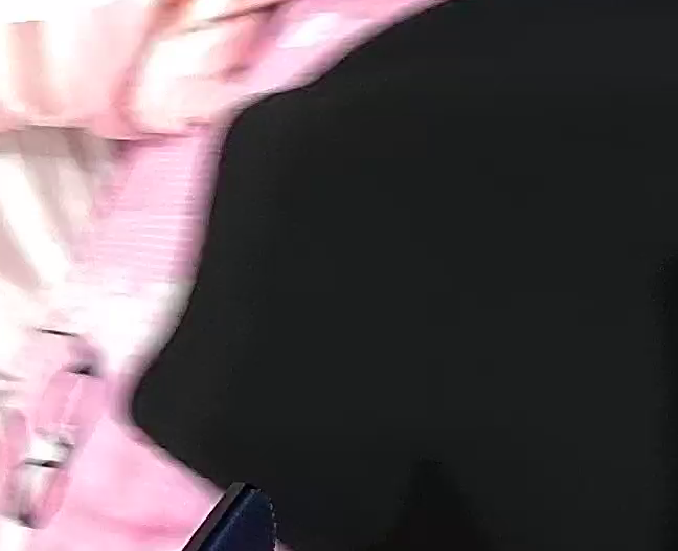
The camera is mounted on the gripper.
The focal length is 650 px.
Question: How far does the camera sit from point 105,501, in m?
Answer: 0.334m

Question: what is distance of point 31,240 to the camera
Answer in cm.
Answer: 59.8cm

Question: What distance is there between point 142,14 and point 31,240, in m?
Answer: 0.262m

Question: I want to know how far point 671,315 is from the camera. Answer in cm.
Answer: 12.8cm

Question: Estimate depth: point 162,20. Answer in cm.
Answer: 46.4cm

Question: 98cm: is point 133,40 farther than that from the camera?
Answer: No

